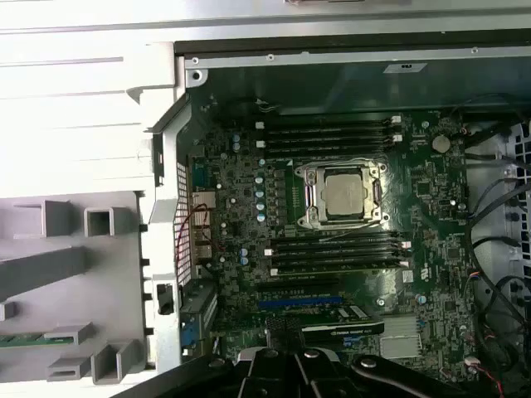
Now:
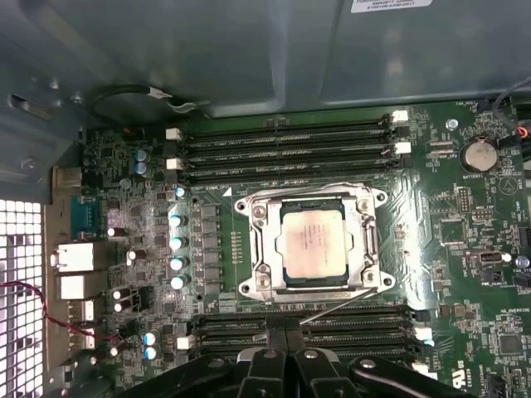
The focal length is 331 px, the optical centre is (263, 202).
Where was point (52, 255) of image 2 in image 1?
[190, 198]
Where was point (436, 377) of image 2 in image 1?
[412, 273]
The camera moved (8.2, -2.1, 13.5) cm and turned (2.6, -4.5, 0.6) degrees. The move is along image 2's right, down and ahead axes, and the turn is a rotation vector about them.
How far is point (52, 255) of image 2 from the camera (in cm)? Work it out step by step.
In image 1: (190, 198)
Lens distortion: small
Without the rotation = (190, 198) rotated by (-2.6, 4.5, -0.6) degrees = (217, 214)
Disparity in x = 217 − 52 = 165 px
Pixels from centre = 217 − 263 = -46 px
Depth = (focal length × move right − pixels from centre × move ahead) / disparity = (331 × 8.2 − (-46) × 13.5) / 165 = (2714.2 − (-621)) / 165 = 3335.2 / 165 = 20.2 cm
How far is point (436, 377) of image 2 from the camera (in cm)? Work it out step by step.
In image 1: (412, 273)
Lens distortion: small
Without the rotation = (412, 273) rotated by (-2.6, 4.5, -0.6) degrees = (447, 290)
Disparity in y = 290 − 377 = -87 px
Pixels from centre = 290 − 202 = 88 px
Depth = (focal length × move down − pixels from centre × move ahead) / disparity = (331 × (-2.1) − 88 × 13.5) / (-87) = (-695.1 − 1188) / (-87) = -1883.1 / (-87) = 21.6 cm
